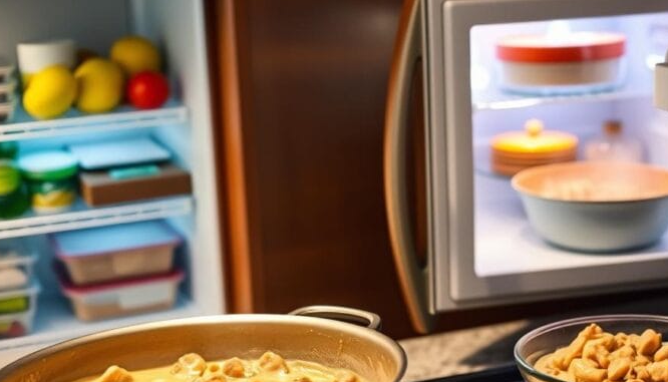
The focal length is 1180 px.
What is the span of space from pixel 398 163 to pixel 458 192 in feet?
0.28

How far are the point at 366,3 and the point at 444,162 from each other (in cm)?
30

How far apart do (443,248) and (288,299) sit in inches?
11.5

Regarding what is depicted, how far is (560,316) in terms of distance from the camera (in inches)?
72.1

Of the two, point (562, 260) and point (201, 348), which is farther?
point (562, 260)

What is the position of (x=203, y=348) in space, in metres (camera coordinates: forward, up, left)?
(1.25, -0.17, 0.14)

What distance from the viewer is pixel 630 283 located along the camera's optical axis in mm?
1609

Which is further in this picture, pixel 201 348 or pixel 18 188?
pixel 18 188

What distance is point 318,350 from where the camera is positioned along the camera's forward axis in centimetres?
122

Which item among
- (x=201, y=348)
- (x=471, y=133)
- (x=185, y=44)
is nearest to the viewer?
(x=201, y=348)

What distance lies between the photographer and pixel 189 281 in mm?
2012

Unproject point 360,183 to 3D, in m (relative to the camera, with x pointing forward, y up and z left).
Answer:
(1.73, 0.01, -0.04)

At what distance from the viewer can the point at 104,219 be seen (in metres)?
1.85

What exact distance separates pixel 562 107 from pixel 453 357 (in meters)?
0.44

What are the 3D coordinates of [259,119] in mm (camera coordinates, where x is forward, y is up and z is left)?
(1650, 99, 104)

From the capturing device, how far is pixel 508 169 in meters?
1.76

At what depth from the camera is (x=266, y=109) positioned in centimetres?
165

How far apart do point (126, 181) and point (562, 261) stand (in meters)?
0.68

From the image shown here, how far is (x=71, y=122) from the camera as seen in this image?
1789 millimetres

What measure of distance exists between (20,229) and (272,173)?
429mm

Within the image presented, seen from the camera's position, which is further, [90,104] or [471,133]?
[90,104]

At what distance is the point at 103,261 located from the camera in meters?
1.91

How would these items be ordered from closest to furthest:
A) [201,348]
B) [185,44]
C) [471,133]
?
1. [201,348]
2. [471,133]
3. [185,44]
